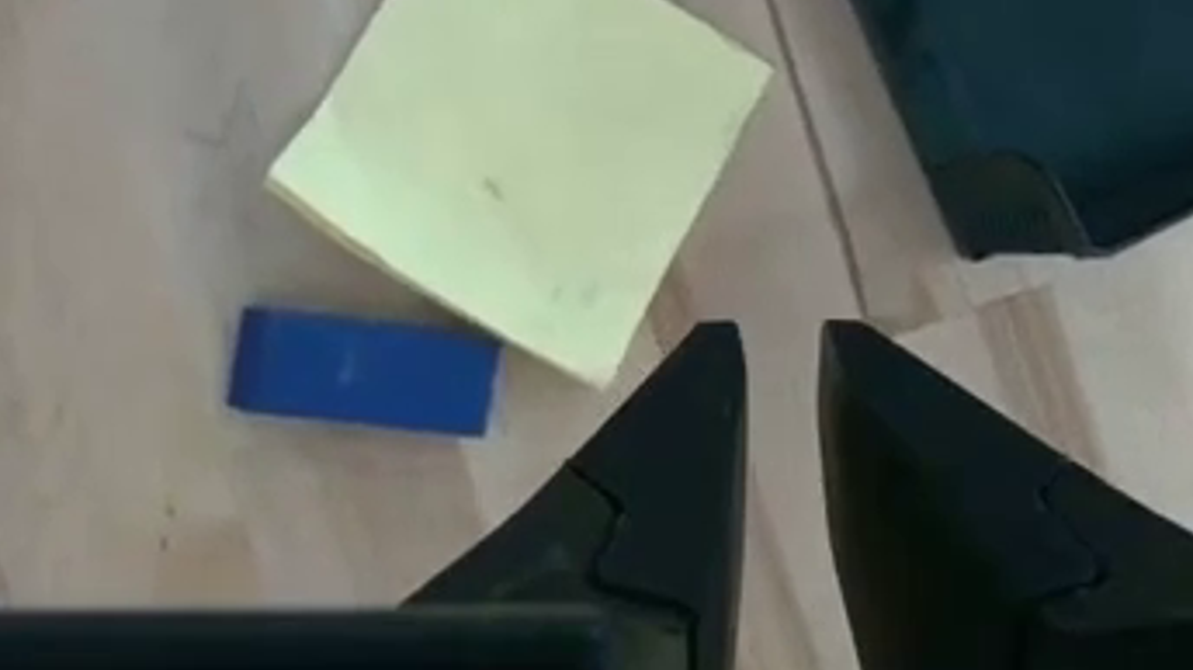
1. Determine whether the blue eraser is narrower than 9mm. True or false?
False
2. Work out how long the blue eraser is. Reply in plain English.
It measures roughly 48mm.
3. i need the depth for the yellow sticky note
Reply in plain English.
I'd estimate 228mm.
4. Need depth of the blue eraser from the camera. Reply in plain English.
215mm, roughly.
